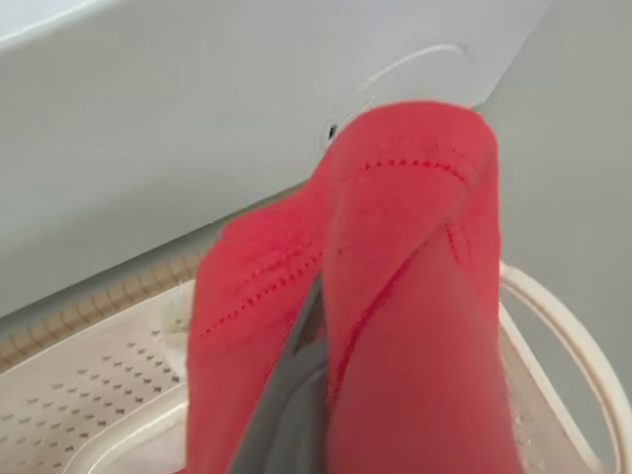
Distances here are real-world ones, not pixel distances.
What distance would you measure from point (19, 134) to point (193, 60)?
0.076 m

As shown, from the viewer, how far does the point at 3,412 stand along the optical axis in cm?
24.9

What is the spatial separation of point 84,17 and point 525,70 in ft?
1.338

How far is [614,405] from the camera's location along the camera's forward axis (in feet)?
0.644

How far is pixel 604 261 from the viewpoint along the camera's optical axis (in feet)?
1.299

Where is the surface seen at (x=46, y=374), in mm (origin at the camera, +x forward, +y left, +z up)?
(249, 130, -67)

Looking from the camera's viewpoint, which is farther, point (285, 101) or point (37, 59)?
point (285, 101)

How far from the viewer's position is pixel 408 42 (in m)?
0.276

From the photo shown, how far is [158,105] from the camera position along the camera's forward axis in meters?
0.232

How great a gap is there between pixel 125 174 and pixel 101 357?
0.317 ft

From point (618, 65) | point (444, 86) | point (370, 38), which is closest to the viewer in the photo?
point (370, 38)

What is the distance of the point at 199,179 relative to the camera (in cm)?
31.1

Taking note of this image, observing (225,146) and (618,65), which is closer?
(225,146)

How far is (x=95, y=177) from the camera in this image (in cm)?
26.1

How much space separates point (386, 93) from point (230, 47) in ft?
0.423

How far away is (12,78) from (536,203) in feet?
1.233

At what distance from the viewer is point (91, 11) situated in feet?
0.572

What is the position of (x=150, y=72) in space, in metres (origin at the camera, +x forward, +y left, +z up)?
(0.211, 0.068, 0.067)

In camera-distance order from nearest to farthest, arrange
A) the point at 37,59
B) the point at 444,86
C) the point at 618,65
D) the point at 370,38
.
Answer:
the point at 37,59, the point at 370,38, the point at 444,86, the point at 618,65

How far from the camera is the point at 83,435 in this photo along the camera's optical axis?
1.054 ft

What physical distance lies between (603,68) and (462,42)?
0.830ft

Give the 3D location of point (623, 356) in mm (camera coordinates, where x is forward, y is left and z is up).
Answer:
(370, -248, -97)

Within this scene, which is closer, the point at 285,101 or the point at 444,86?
the point at 285,101
